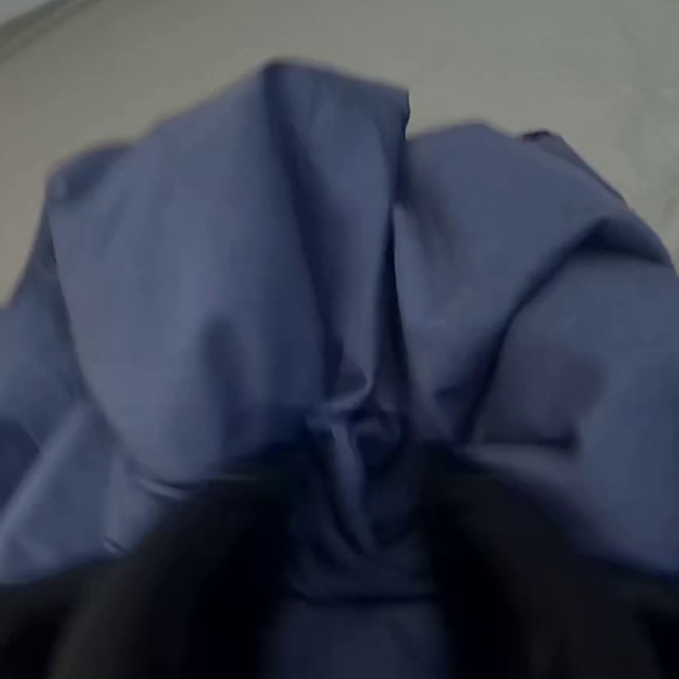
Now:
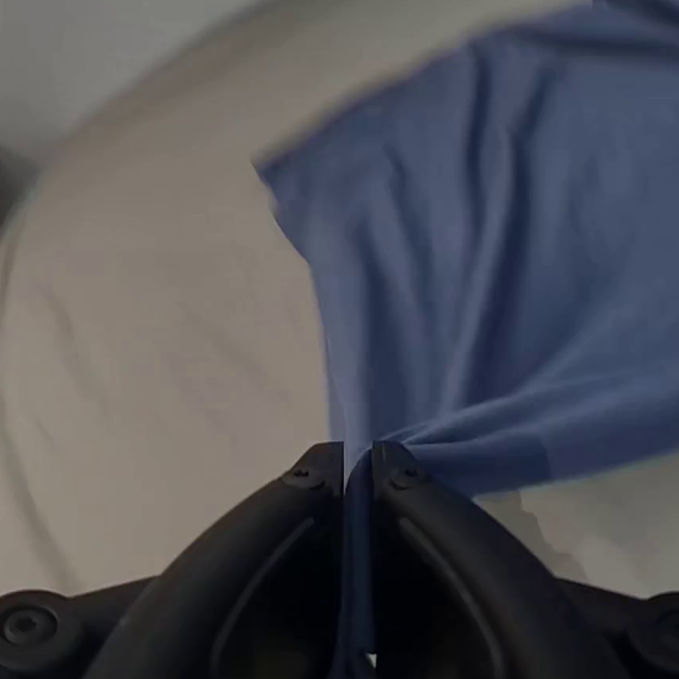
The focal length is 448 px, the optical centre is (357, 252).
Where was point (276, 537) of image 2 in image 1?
on the gripper
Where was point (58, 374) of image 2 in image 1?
out of view
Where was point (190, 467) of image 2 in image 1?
out of view
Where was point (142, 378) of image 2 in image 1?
out of view
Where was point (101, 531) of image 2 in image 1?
out of view
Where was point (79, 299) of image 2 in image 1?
out of view
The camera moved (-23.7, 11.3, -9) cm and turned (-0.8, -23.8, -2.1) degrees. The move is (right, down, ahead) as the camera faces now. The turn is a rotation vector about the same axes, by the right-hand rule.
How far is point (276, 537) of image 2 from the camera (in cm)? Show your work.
Match in image 1: it moves with the camera, so can't triangulate
Estimated depth ≈ 6.7 cm
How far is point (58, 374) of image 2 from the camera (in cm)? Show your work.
Match in image 1: out of view, so can't triangulate
Estimated depth ≈ 38.5 cm
